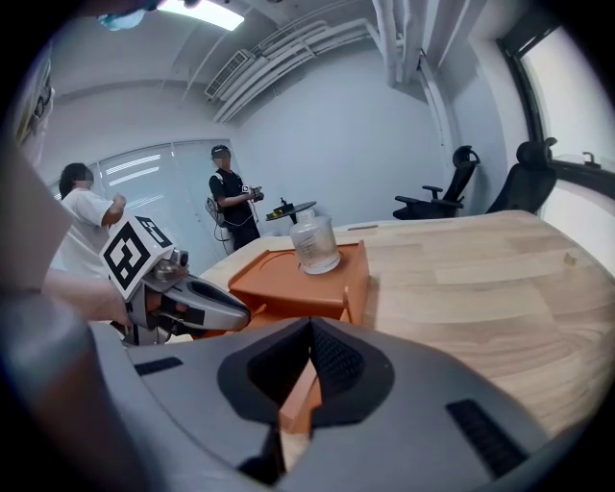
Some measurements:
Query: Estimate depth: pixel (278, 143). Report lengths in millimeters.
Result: 2057 mm
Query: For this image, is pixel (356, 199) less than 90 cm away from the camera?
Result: no
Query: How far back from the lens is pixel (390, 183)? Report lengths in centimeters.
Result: 166.4 cm
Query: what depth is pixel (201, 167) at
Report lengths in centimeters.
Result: 182.3 cm
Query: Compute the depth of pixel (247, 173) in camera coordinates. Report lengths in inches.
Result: 99.8 in
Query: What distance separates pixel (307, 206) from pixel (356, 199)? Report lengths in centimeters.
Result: 72.2 cm
